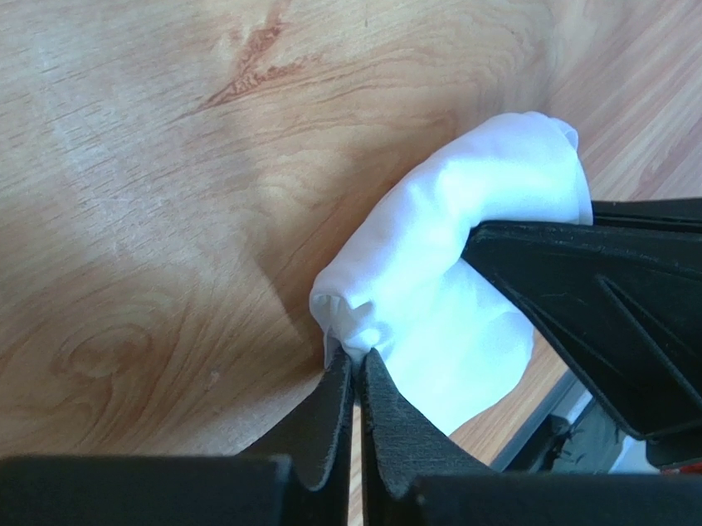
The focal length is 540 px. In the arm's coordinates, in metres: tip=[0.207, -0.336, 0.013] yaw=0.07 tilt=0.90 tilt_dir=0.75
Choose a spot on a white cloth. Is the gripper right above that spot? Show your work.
White cloth: pixel (402, 300)
Going straight down, the gripper lands at: (342, 353)
Error right in the picture ≈ 0.004 m
Error up in the picture ≈ 0.021 m
Picture right, in the arm's axes = (cos(yaw), sin(yaw)) = (cos(0.07), sin(0.07)) = (0.998, 0.070)
Picture up, in the arm's axes = (-sin(yaw), cos(yaw)) = (-0.070, 0.998)
Move = error right · picture right + error up · picture up = 0.004 · (0.998, 0.070) + 0.021 · (-0.070, 0.998) = (0.003, 0.021) m
New position = tip + move = (0.207, -0.336) + (0.003, 0.021) = (0.210, -0.315) m
Distance to move = √(0.003² + 0.021²) = 0.021 m
Lined up (within 0.02 m)? 0.021 ≥ 0.02, so no
